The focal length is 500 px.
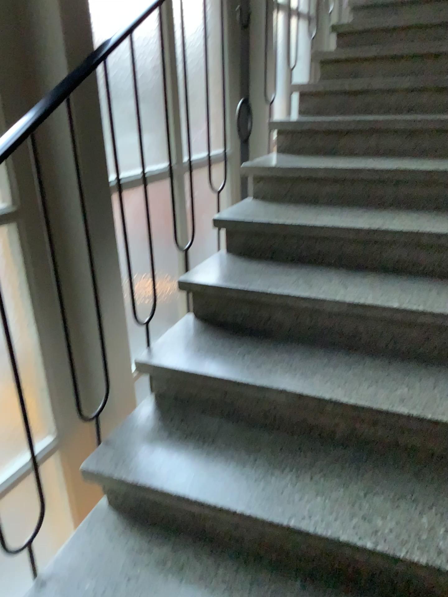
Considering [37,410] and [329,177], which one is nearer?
[37,410]

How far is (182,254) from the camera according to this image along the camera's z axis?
8.44 ft

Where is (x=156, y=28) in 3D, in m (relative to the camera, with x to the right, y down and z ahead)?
(-0.30, -1.19, 2.24)

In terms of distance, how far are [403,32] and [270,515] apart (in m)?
2.65

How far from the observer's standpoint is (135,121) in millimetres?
2213

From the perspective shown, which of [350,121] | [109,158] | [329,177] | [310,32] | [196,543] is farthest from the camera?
[310,32]

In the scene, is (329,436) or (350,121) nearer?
(329,436)

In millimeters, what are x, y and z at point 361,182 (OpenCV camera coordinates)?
(568, -451, 2027)

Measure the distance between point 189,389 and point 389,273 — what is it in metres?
0.83

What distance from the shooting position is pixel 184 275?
1868 mm

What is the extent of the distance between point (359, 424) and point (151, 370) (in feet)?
2.09

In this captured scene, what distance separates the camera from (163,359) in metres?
1.57

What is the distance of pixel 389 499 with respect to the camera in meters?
1.21

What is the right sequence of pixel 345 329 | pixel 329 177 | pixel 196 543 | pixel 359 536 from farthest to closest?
1. pixel 329 177
2. pixel 345 329
3. pixel 196 543
4. pixel 359 536

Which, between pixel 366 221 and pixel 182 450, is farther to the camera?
pixel 366 221

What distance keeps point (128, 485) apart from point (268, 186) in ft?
4.58

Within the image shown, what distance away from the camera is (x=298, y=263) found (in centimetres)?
189

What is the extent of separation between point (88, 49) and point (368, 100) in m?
1.48

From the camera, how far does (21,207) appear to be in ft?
5.13

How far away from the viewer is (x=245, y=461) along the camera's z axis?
1.36 meters

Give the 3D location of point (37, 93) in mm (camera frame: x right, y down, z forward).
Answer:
(-574, -614, 1529)

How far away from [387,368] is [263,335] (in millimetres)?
425

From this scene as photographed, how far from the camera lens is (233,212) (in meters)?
2.14
